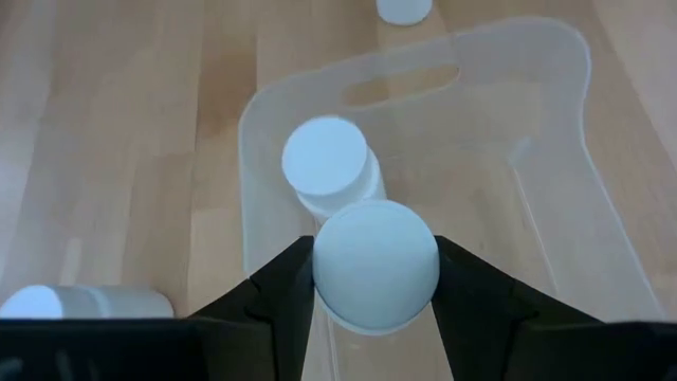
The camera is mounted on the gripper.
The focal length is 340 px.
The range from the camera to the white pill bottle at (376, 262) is 0.089 m.
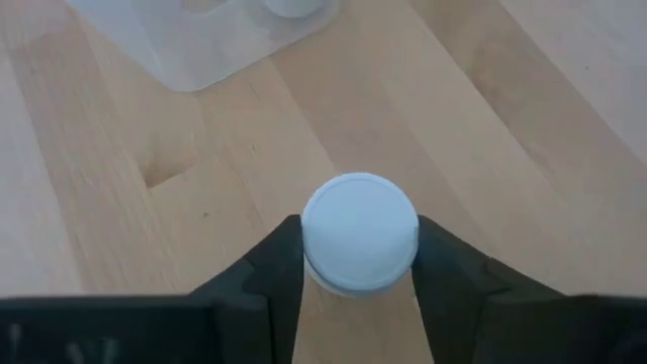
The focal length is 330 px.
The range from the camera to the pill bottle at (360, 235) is 0.096 m.
